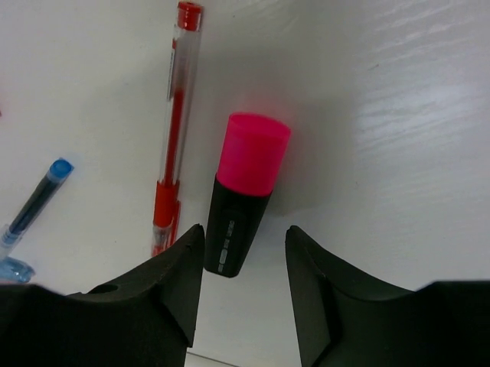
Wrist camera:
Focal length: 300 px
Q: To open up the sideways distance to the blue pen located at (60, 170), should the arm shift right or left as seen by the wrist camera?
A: right
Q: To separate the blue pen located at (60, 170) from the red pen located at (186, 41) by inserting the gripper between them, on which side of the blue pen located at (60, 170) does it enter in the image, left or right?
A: right
